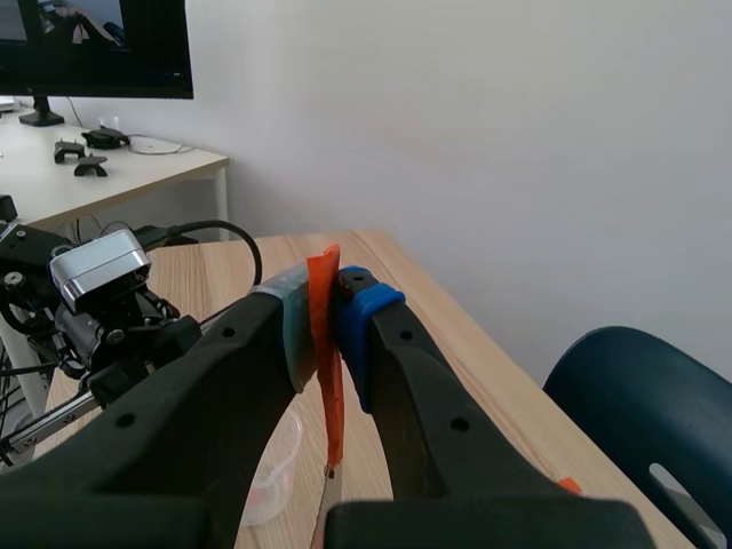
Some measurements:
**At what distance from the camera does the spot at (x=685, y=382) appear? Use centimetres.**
It's 56.8 cm away.

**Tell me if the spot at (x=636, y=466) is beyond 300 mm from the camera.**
Yes

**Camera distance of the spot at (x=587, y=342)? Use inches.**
The depth is 25.5 in.

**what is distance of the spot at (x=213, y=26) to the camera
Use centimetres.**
Maybe 117.6 cm.

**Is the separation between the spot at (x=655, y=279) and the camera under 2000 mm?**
Yes

